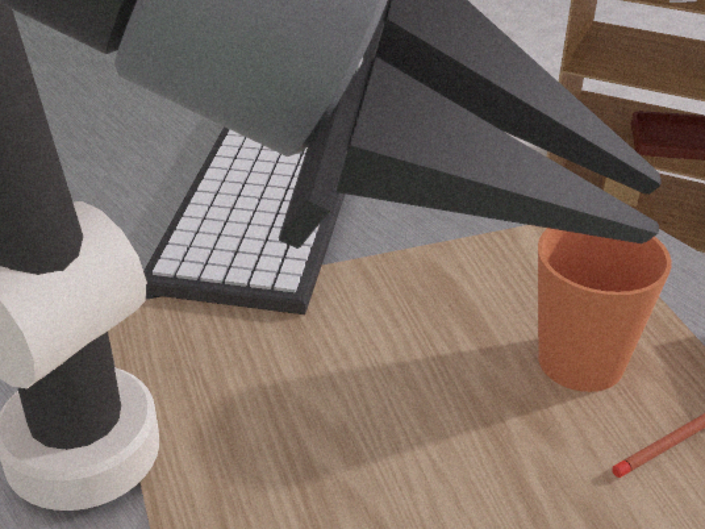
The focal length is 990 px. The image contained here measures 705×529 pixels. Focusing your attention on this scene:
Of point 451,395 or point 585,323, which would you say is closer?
point 585,323

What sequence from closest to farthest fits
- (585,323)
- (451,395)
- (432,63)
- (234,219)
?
(432,63) < (585,323) < (451,395) < (234,219)

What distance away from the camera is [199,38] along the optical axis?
0.23 meters

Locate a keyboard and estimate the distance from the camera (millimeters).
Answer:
(240, 233), 790 millimeters

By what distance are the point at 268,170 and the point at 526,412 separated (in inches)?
12.94

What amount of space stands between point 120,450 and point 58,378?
2.52 inches

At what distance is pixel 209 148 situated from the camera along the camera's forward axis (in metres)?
0.93

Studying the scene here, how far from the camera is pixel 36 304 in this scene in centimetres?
50.5

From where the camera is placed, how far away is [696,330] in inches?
29.00

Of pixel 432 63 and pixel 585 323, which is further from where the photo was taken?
pixel 585 323

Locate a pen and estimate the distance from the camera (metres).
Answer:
(663, 444), 0.634 metres

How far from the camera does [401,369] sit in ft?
2.28

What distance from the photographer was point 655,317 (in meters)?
0.74

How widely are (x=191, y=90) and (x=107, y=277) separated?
1.016ft

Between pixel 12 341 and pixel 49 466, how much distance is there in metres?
0.10

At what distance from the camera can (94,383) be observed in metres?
0.57

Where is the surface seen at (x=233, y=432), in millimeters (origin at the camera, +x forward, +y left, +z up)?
(646, 78, -109)

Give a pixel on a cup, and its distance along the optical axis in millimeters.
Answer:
[591, 319], 630 millimeters

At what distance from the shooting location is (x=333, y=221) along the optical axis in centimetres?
81.6

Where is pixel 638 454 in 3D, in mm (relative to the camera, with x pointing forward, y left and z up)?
(626, -179, -119)
